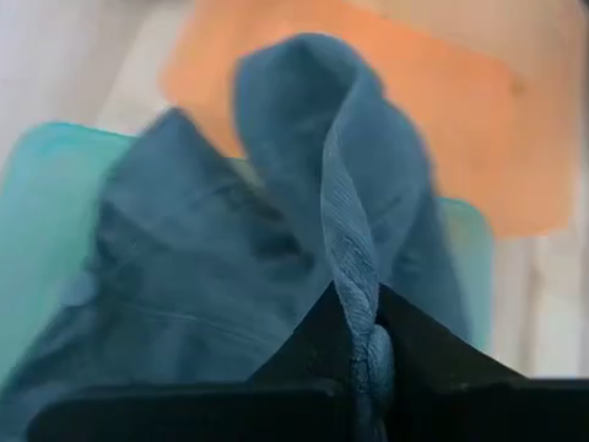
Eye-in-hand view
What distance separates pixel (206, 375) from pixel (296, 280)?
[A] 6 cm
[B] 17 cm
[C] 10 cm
[A] 6 cm
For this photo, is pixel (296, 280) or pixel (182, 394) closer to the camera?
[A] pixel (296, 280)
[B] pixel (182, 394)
[B] pixel (182, 394)
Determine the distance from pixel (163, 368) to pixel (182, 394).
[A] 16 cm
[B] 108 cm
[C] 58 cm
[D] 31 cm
[A] 16 cm
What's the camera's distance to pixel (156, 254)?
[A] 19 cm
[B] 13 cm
[A] 19 cm
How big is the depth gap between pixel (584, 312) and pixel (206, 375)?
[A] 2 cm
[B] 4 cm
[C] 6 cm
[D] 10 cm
[D] 10 cm
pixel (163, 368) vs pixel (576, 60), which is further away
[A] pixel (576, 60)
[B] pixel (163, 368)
[A] pixel (576, 60)
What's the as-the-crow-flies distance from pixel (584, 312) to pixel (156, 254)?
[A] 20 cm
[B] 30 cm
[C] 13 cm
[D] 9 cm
[B] 30 cm
